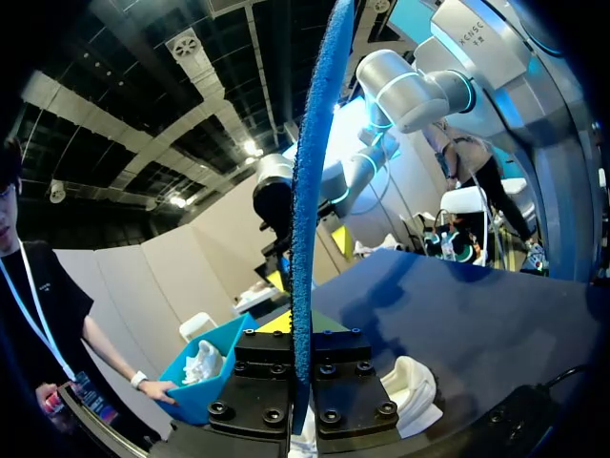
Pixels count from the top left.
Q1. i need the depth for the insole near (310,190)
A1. About 55 mm

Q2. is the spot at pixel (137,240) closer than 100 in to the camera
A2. No

